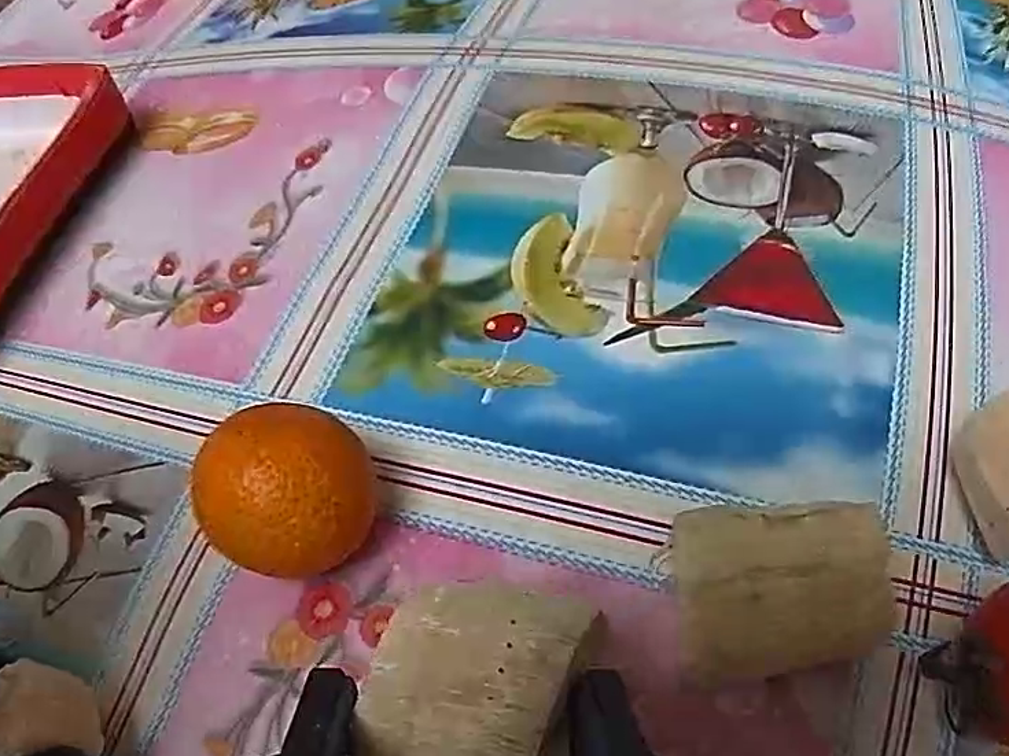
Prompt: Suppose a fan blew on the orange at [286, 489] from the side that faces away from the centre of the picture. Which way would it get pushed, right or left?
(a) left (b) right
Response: (b)

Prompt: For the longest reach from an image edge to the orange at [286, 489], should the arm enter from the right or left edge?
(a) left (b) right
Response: (b)

